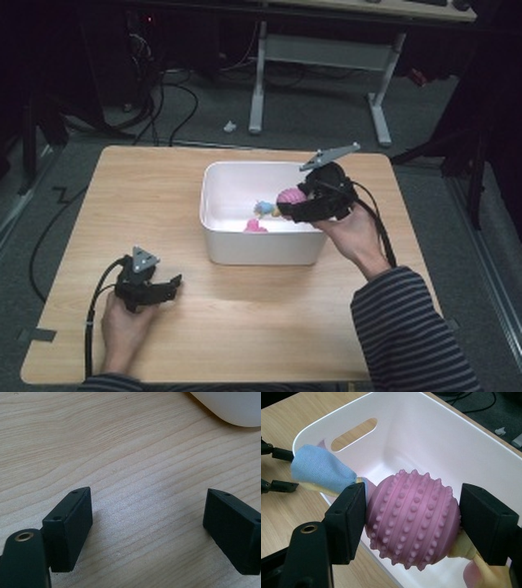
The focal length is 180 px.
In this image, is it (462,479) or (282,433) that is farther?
(282,433)

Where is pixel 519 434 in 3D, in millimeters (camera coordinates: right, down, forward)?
(944, -413, 1264)

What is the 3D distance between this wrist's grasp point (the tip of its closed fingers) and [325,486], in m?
0.06

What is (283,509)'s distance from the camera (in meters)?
0.32

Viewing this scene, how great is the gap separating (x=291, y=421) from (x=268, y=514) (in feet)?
0.73

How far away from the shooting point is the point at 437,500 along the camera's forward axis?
0.300 ft

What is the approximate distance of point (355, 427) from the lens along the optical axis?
403mm

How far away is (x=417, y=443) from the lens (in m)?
0.31

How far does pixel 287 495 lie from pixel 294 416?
0.20 meters

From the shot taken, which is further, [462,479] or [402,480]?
[462,479]

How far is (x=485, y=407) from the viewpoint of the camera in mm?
1390

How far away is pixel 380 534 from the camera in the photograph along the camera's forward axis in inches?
3.61

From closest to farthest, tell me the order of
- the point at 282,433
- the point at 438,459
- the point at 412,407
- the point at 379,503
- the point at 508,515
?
the point at 508,515
the point at 379,503
the point at 412,407
the point at 438,459
the point at 282,433

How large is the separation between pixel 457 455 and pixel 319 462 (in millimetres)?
204

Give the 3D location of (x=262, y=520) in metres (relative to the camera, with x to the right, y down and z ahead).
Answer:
(-0.220, 0.052, 0.308)

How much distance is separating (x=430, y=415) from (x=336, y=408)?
27.6 centimetres

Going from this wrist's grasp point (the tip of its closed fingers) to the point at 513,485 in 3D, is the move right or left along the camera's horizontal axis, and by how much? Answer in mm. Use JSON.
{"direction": "right", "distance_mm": 136}

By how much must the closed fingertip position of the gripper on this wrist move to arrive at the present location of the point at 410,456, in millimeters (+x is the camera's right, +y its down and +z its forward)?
(24, -74, 231)

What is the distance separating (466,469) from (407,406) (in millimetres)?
129

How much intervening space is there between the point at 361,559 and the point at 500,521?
9.74 inches

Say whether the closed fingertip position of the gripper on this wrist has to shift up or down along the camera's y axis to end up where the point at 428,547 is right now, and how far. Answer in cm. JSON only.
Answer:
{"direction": "down", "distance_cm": 2.0}

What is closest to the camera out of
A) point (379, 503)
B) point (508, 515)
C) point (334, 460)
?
point (508, 515)

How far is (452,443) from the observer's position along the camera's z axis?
251 mm

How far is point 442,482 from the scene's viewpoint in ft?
1.04

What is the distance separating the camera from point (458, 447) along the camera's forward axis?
24.7 centimetres

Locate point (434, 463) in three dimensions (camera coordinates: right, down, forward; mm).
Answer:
(75, -46, 306)
